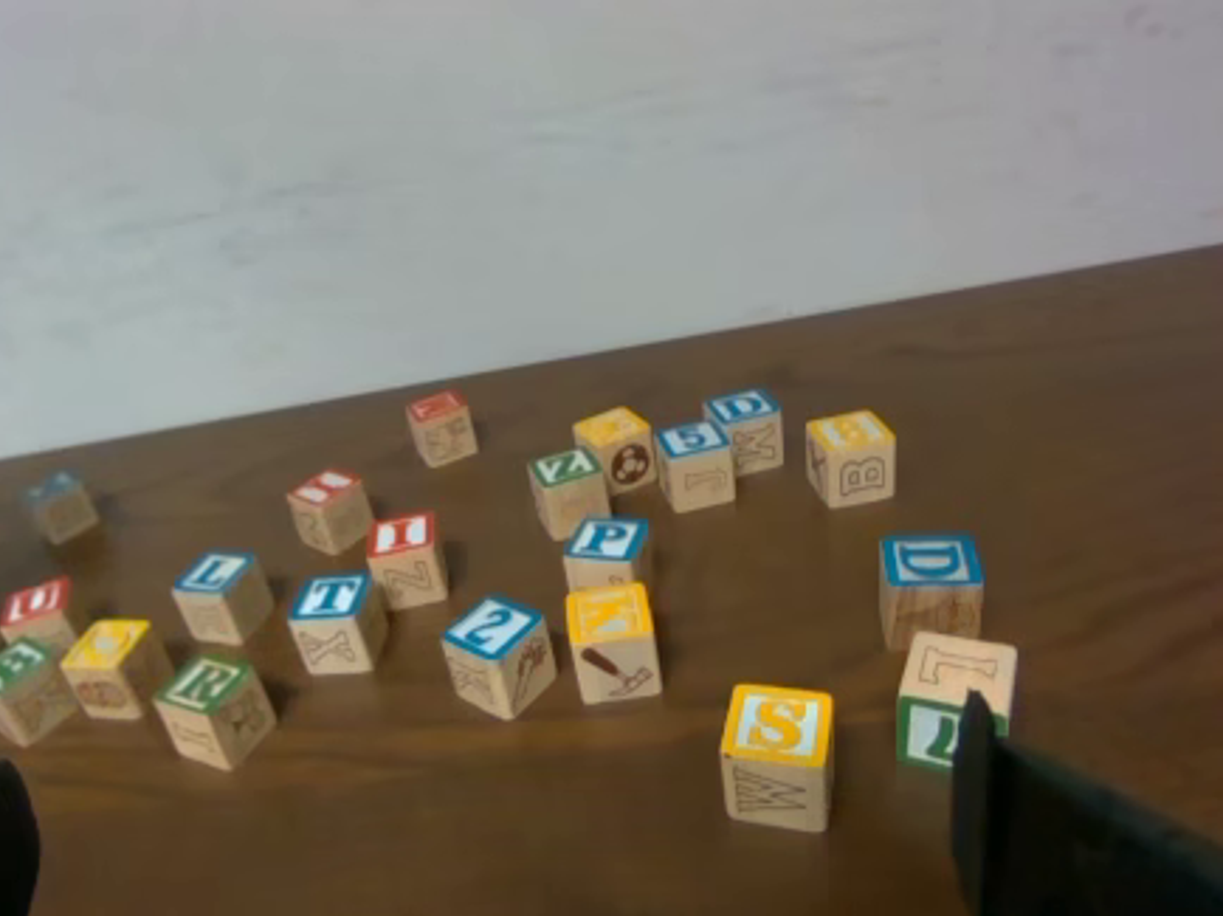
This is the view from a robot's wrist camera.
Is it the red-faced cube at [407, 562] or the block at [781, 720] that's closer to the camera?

the block

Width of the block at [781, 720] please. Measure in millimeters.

31 millimeters

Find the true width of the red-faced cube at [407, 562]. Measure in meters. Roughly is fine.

0.03 meters

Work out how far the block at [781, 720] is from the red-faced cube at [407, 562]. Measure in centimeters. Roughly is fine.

18 centimeters

